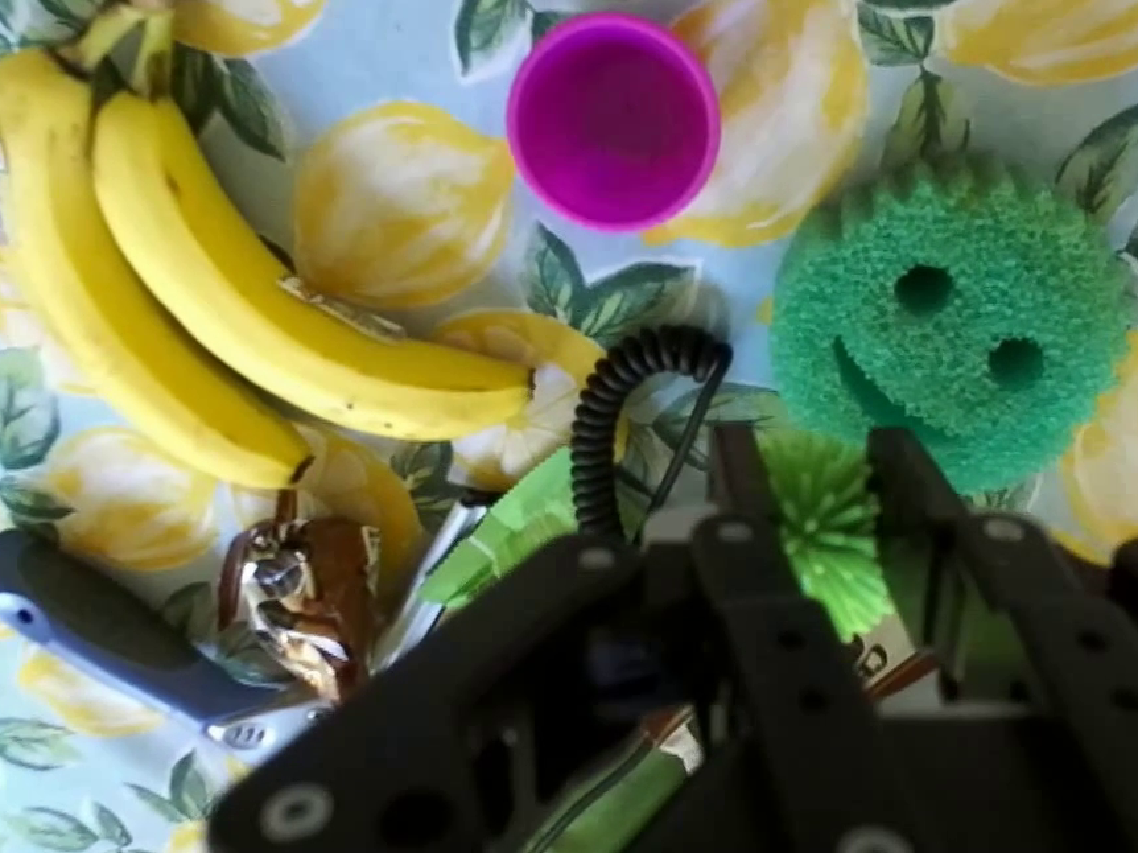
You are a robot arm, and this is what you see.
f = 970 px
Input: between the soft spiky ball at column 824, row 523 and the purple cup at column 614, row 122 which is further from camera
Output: purple cup
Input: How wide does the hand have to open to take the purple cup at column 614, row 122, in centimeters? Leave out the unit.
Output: 6.0
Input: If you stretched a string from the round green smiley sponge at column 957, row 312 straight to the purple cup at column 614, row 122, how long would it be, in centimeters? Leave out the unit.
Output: 11.4
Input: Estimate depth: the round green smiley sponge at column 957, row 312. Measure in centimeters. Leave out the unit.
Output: 26.5
